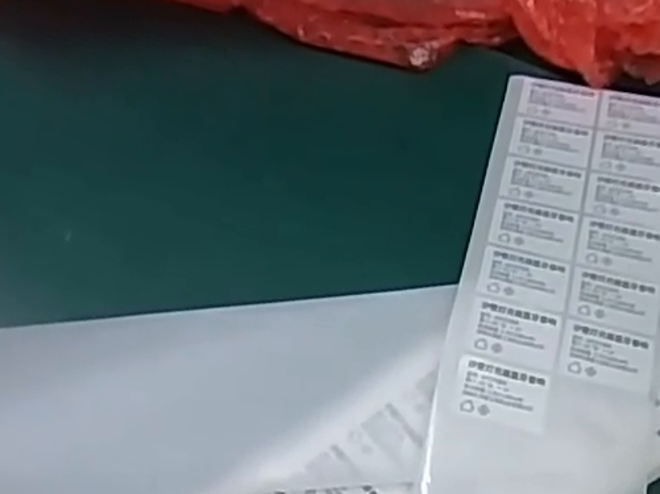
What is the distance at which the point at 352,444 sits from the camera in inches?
14.36

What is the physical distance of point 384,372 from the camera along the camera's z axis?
38.2 cm

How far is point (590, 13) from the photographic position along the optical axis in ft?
1.46

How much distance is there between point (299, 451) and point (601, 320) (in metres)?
0.15

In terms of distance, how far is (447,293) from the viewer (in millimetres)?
395

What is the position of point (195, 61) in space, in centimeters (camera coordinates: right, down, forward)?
(-7.7, -10.5, 51.2)

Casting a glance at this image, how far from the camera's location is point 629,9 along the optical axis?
0.43 m

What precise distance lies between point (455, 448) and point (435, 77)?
21.9 cm

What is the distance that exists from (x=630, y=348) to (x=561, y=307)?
0.04m

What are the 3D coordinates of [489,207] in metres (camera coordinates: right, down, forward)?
(0.078, -0.018, 0.420)

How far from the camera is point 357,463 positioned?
35.9 centimetres

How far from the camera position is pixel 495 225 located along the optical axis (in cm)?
41.3

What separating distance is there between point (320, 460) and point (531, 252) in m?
0.14

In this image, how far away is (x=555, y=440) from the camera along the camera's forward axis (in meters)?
0.35

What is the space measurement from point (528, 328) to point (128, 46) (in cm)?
29.5

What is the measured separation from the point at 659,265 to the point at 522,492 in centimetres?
13.3

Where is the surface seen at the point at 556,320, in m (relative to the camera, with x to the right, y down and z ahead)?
(0.102, 0.033, 0.381)

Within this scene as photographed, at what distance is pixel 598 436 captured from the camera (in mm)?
352
